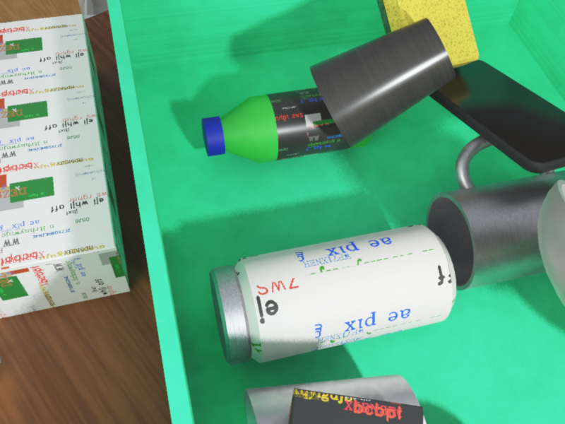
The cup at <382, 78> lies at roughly 0.387 metres from the camera.
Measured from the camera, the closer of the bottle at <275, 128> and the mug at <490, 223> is the mug.
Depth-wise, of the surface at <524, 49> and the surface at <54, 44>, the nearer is the surface at <54, 44>.
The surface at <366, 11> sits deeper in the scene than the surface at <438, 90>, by 0.102 metres.
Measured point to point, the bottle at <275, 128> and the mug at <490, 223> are 0.169 metres apart.
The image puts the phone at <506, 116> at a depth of 0.421 metres.
